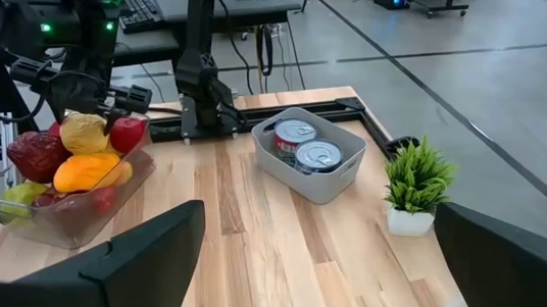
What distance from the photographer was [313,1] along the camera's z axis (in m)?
5.065

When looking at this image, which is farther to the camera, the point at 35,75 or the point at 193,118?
the point at 193,118

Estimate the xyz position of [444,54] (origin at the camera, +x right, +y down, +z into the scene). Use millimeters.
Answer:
(1839, -1064, 3482)

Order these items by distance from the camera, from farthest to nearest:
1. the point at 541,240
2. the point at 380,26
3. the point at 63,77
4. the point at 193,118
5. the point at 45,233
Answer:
the point at 380,26
the point at 193,118
the point at 45,233
the point at 63,77
the point at 541,240

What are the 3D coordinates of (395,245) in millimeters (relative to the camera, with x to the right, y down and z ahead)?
(197, 149, 524)

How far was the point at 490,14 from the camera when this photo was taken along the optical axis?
4563 millimetres

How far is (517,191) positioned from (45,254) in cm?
226.4

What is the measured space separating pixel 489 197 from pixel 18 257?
2.118 meters

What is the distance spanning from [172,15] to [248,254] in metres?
0.862

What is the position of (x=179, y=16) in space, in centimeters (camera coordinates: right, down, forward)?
(-29.8, -43.3, 107.2)

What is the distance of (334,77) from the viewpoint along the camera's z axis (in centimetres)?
305.9

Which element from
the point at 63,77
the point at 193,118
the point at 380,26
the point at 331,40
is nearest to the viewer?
the point at 63,77

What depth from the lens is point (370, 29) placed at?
411.4 cm

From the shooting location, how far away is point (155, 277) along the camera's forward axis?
77 mm

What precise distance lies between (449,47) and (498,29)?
110.6cm

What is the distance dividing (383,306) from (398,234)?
0.439ft

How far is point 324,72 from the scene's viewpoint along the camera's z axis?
10.218ft

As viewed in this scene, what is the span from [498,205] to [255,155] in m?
1.729

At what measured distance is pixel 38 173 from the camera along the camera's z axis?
547mm

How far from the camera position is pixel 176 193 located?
0.628m

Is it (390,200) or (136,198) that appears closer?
(390,200)

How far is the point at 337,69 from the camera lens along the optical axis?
3178 millimetres
